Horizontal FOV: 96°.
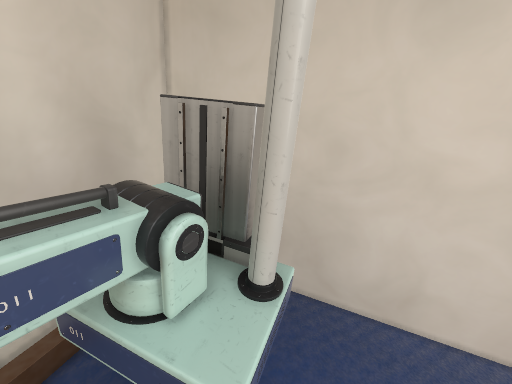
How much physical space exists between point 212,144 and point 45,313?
1.108 feet

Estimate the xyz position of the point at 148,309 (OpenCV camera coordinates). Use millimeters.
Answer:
(-165, 180, 354)

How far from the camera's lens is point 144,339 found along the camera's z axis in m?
0.328

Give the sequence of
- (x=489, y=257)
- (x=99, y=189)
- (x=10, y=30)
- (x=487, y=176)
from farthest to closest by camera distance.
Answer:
(x=489, y=257) > (x=487, y=176) > (x=10, y=30) > (x=99, y=189)

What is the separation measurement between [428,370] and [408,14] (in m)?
1.691

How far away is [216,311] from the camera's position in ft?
1.256

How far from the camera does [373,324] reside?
1.416 metres

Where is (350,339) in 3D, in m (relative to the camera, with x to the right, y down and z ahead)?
(0.535, 0.835, 1.308)

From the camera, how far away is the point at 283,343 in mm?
1249

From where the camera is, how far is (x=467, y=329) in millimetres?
1265

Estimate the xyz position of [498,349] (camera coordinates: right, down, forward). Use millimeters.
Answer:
(1300, 844, 1238)

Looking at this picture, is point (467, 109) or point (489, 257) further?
point (489, 257)

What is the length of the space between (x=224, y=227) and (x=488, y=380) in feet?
5.432

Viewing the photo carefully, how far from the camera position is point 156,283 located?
34.3cm

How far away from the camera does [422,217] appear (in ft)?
3.865

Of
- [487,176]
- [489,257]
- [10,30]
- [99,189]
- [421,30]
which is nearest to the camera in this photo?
[99,189]

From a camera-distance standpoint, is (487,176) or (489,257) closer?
(487,176)

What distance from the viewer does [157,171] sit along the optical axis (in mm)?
1567

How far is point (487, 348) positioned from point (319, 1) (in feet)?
6.527

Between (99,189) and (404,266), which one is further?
(404,266)

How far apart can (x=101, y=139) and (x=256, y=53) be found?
2.993ft

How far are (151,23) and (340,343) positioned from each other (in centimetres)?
206.4

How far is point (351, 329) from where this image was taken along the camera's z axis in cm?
136.9
